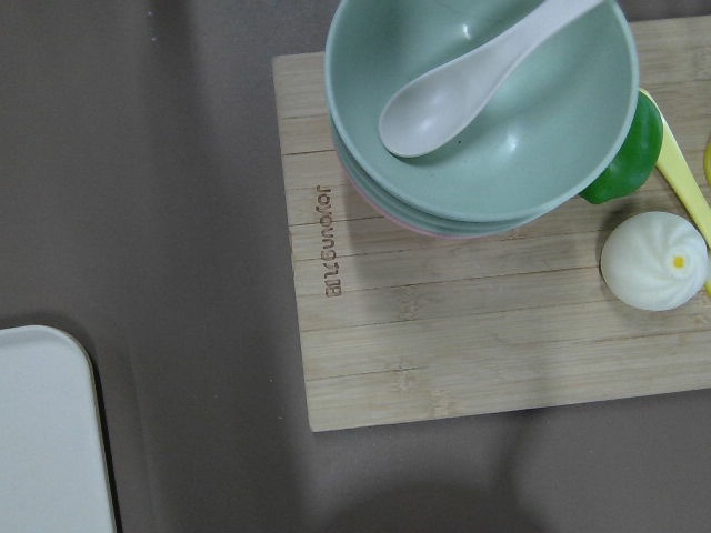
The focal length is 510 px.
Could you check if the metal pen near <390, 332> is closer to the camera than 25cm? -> Metal pen not found.
Is it more than 10cm from the camera to the board near <468, 300>? -> Yes.
